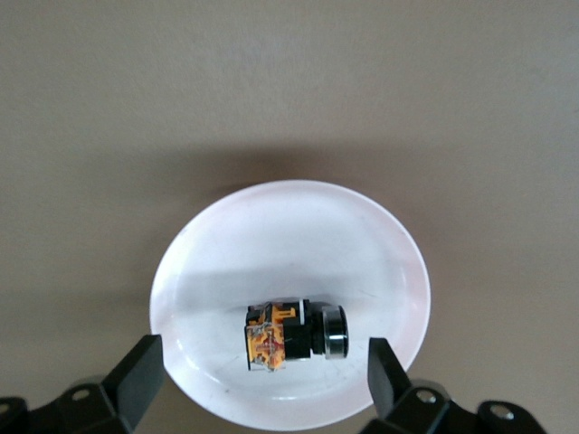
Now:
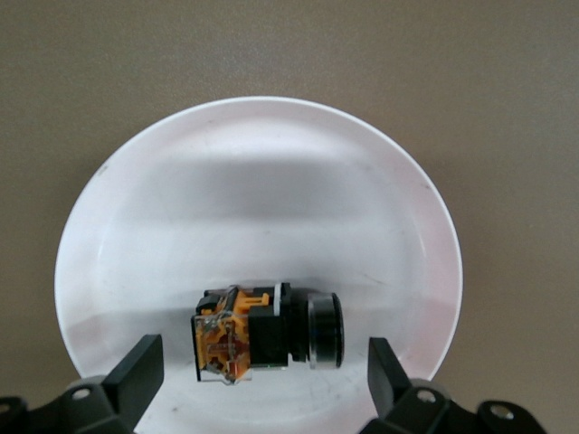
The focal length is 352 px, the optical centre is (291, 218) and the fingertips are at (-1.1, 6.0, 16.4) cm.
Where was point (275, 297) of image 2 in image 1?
[300, 310]
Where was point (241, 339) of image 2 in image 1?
[278, 341]
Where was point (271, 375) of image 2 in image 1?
[299, 364]
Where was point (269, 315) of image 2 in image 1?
[297, 324]
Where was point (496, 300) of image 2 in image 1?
[456, 305]
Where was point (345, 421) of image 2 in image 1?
[350, 396]
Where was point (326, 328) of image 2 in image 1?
[336, 331]
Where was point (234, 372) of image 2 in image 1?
[273, 363]
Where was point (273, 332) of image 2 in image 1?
[300, 335]
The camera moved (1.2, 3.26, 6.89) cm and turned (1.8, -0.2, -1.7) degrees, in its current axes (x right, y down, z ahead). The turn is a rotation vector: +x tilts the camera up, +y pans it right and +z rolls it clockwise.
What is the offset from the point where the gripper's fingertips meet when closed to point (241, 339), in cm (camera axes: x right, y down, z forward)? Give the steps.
Match in image 1: (278, 341)
Lens distortion: small
With the camera's turn undone = (278, 341) rotated by (-1.8, 0.2, 1.7) degrees = (275, 353)
Disparity in x = 275 − 241 = 34 px
Pixels from centre = 275 − 291 = -16 px
Depth = (focal length × move right − pixels from centre × move ahead) ÷ disparity = (352 × 1.2 − (-16) × 6.89) ÷ 34 = (422.4 − (-110.24)) ÷ 34 = 532.64 ÷ 34 = 15.7 cm
Right of the camera = (x − centre x) × depth ÷ focal length = (241 − 291) × 15.7 ÷ 352 = -2.2 cm
Down from the camera = (y − centre y) × depth ÷ focal length = (339 − 218) × 15.7 ÷ 352 = 5.4 cm
Offset = (right, down, depth) − fingertips = (-2.2, 5.4, 15.7) − (-1.1, 6.0, 16.4) = (-1.1, -0.6, -0.7) cm
Between the fingers? yes
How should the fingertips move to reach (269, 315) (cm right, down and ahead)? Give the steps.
Match in image 1: (297, 324)
Lens distortion: small
With the camera's turn undone = (297, 324) rotated by (-1.8, 0.2, 1.7) degrees = (295, 336)
Disparity in x = 295 − 269 = 26 px
Pixels from centre = 295 − 291 = 4 px
Depth = (focal length × move right − pixels from centre × move ahead) ÷ disparity = (352 × 1.2 − 4 × 6.89) ÷ 26 = (422.4 − 27.56) ÷ 26 = 394.84 ÷ 26 = 15.2 cm
Right of the camera = (x − centre x) × depth ÷ focal length = (269 − 291) × 15.2 ÷ 352 = -0.9 cm
Down from the camera = (y − centre y) × depth ÷ focal length = (315 − 218) × 15.2 ÷ 352 = 4.2 cm
Offset = (right, down, depth) − fingertips = (-0.9, 4.2, 15.2) − (-1.1, 6.0, 16.4) = (0.2, -1.8, -1.2) cm
Between the fingers? no
